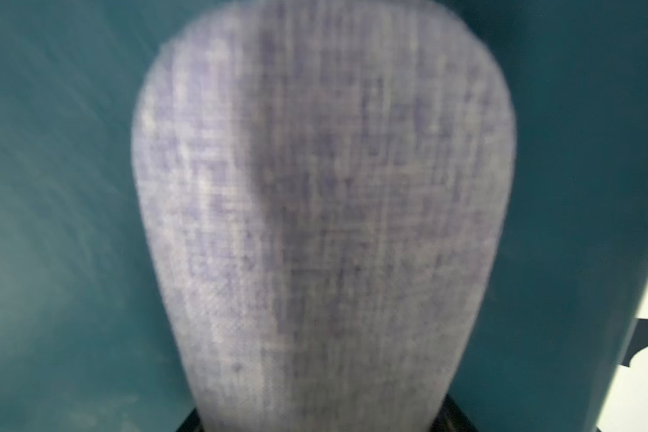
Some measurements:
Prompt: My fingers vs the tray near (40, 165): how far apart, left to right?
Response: Left 0.05 meters

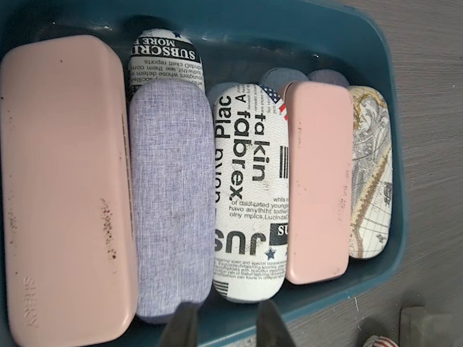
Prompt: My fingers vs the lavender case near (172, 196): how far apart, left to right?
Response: Left 0.03 meters

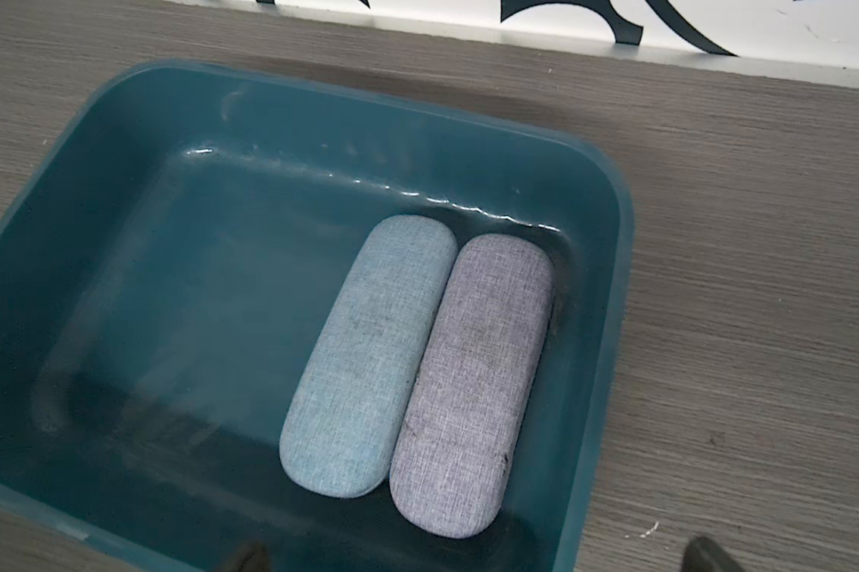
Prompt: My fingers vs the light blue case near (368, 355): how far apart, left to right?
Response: Left 0.06 meters

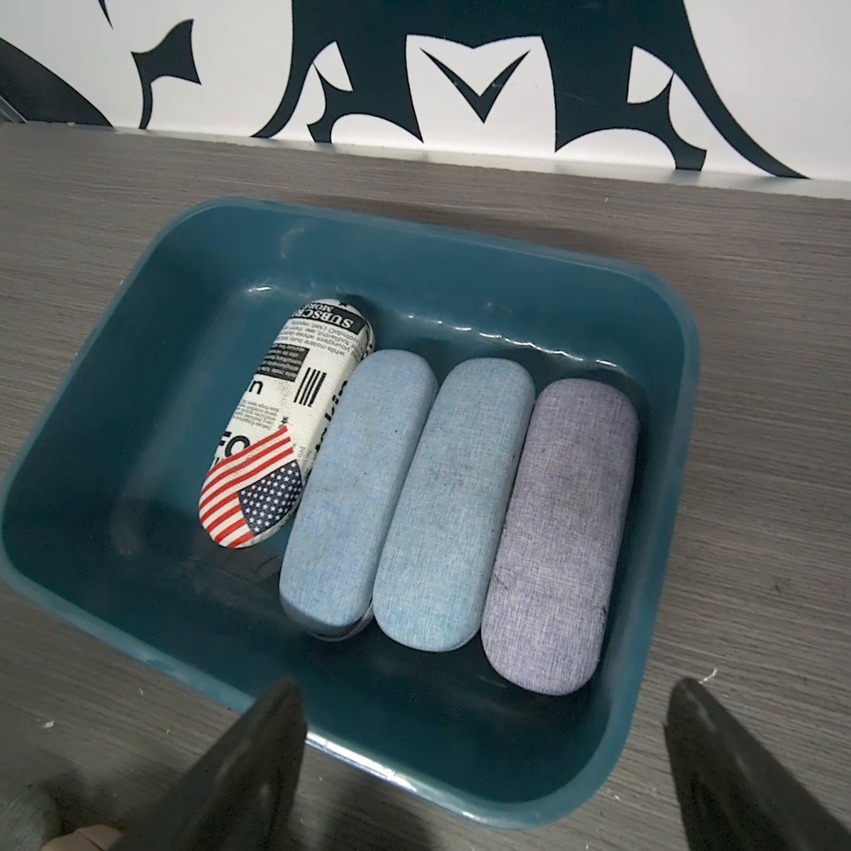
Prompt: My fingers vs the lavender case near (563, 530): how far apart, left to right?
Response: Right 0.03 meters

